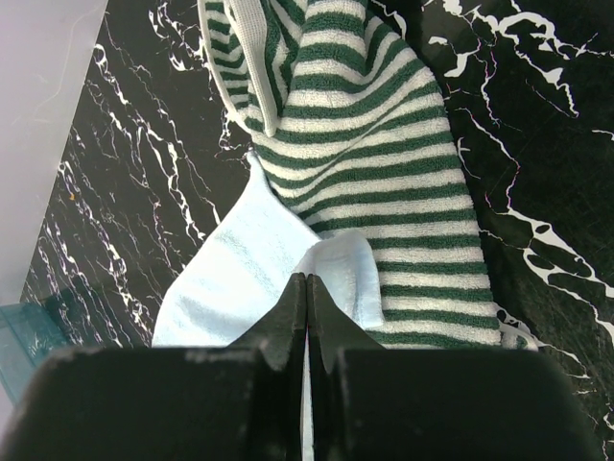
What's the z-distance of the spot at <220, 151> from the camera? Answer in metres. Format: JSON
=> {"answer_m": 0.358}
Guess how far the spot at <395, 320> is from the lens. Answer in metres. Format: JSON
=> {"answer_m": 0.244}
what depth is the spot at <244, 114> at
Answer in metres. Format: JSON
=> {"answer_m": 0.289}
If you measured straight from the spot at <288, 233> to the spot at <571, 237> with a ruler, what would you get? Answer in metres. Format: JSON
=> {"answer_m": 0.187}
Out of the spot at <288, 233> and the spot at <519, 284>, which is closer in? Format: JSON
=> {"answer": "spot at <519, 284>"}
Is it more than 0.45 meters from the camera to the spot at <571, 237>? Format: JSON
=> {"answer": false}
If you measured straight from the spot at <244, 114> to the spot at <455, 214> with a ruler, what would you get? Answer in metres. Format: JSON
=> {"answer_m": 0.172}
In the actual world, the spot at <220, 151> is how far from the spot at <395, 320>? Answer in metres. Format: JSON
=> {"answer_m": 0.227}
